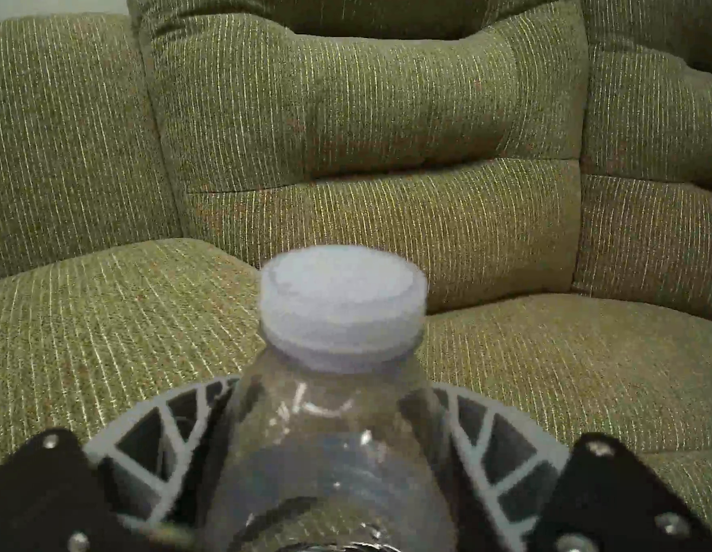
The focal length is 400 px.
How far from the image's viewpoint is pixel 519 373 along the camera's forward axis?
1.397 ft

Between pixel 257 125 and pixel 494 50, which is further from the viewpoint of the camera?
pixel 494 50

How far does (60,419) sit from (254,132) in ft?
1.27

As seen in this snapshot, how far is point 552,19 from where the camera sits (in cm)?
55.5

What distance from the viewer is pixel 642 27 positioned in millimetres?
550

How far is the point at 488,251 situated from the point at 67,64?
628 millimetres

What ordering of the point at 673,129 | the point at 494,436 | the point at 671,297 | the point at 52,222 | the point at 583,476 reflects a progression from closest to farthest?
the point at 583,476 < the point at 494,436 < the point at 52,222 < the point at 673,129 < the point at 671,297

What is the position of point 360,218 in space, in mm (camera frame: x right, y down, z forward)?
(8, -78, 530)

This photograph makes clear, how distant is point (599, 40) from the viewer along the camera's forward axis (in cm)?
59.0

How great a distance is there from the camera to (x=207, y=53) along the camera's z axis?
440 millimetres

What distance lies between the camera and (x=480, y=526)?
0.07 m

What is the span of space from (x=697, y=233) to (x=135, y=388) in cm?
75.5

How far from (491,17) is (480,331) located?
477mm

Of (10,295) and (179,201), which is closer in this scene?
(10,295)

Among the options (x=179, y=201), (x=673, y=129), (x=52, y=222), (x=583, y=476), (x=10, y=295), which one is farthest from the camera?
(x=673, y=129)

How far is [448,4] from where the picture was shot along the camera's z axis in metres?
0.55

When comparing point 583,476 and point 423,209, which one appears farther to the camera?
point 423,209

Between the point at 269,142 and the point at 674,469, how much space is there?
21.34 inches

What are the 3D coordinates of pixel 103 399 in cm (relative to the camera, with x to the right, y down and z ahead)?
(-13.5, 6.7, 19.1)

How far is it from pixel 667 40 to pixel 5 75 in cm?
96.9

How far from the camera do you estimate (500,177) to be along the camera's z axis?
0.58m

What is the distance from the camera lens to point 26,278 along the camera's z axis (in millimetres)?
326

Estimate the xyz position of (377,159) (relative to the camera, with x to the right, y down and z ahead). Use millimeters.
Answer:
(31, -163, 546)
